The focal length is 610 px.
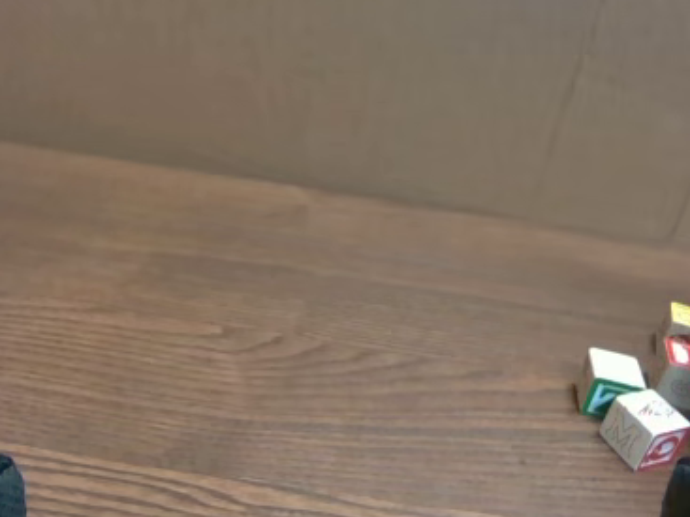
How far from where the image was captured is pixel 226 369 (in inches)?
14.41

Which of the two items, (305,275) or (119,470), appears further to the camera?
(305,275)

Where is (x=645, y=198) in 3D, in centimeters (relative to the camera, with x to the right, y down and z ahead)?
(29.5, -5.9, 60.5)

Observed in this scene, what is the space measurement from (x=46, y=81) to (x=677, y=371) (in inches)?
23.72

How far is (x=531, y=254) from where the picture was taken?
56.3 centimetres

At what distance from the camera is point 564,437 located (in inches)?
14.06

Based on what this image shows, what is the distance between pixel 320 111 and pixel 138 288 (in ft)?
0.857

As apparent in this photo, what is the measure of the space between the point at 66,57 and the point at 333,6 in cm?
26.4

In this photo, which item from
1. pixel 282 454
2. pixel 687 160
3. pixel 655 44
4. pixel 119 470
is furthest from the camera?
pixel 687 160

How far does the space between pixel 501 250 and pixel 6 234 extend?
16.31 inches

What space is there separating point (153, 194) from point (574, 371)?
1.272ft

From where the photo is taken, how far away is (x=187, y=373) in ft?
1.174

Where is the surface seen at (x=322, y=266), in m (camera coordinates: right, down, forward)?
(-0.018, 0.006, 0.490)

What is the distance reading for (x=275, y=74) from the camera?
0.579m

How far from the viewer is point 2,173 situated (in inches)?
21.95

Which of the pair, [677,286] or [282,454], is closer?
[282,454]

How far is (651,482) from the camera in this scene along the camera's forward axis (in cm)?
33.3

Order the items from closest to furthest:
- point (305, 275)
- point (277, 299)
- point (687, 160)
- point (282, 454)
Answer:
point (282, 454), point (277, 299), point (305, 275), point (687, 160)

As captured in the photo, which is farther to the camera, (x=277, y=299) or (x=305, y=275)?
(x=305, y=275)

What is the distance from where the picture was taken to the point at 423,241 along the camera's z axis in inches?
21.89

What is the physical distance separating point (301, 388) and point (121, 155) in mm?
387

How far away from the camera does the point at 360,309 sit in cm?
44.5

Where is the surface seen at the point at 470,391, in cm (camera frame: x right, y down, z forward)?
(7.8, 8.4, 38.2)
